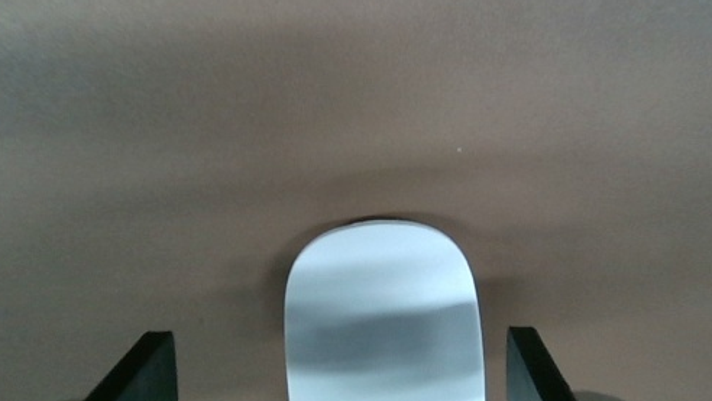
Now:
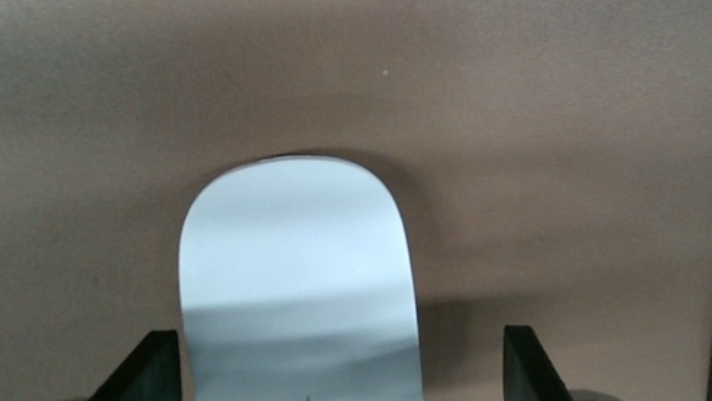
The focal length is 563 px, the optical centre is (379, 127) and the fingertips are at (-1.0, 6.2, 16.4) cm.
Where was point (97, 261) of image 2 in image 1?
[206, 302]
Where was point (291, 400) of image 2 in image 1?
out of view
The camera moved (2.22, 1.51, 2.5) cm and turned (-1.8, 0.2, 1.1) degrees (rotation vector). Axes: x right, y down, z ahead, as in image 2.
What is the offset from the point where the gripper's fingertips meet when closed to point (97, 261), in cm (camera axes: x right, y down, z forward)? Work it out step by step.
Match in image 1: (206, 302)
Lens distortion: small
Without the rotation = (206, 302) rotated by (1.8, -0.2, -1.1) degrees = (209, 286)
Parallax in x = 209 - 97 = 112 px
Pixels from centre = 209 - 379 = -170 px
Depth = (focal length · move right - pixels from centre · move ahead) / parallax = (563 · 2.22 - (-170) · 2.5) / 112 = (1249.86 - (-425)) / 112 = 1674.86 / 112 = 15.0 cm
Right of the camera = (x - centre x) · depth / focal length = (97 - 379) · 15.0 / 563 = -7.5 cm
Down from the camera = (y - centre y) · depth / focal length = (261 - 127) · 15.0 / 563 = 3.6 cm
From the fingertips = (right, down, depth) - fingertips = (-7.5, 3.6, 15.0) - (-1.0, 6.2, 16.4) = (-6.5, -2.6, -1.4) cm
Between the fingers? no
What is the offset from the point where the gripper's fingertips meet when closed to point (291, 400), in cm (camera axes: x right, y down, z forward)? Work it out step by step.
Match in image 1: out of view, so can't triangulate
Depth ≈ 14.4 cm
Right of the camera = (x - centre x) · depth / focal length = (291 - 379) · 14.4 / 563 = -2.3 cm
Down from the camera = (y - centre y) · depth / focal length = (400 - 127) · 14.4 / 563 = 7.0 cm
From the fingertips = (right, down, depth) - fingertips = (-2.3, 7.0, 14.4) - (-1.0, 6.2, 16.4) = (-1.3, 0.8, -2.0) cm
Between the fingers? yes
